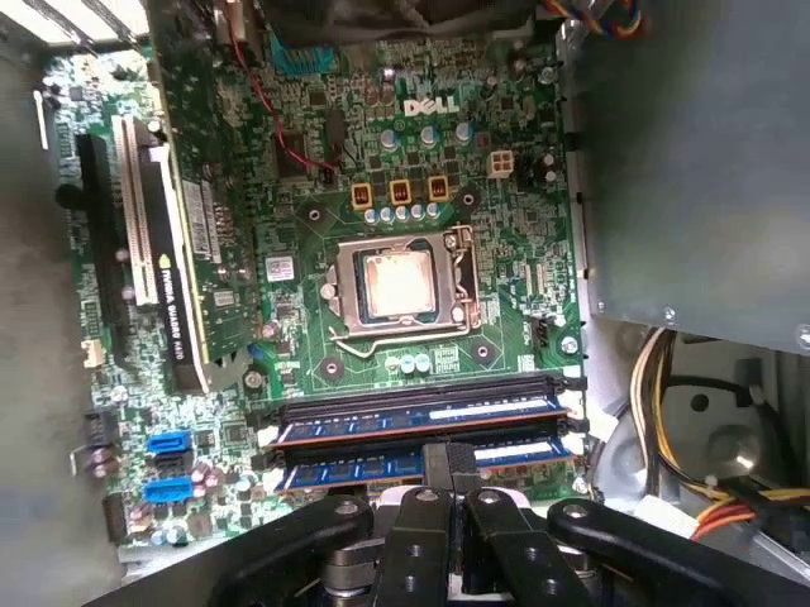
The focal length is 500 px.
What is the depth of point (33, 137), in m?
0.229
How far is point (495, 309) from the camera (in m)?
0.248
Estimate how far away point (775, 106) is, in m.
0.123
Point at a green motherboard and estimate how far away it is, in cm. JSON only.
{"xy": [324, 268], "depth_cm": 24.5}
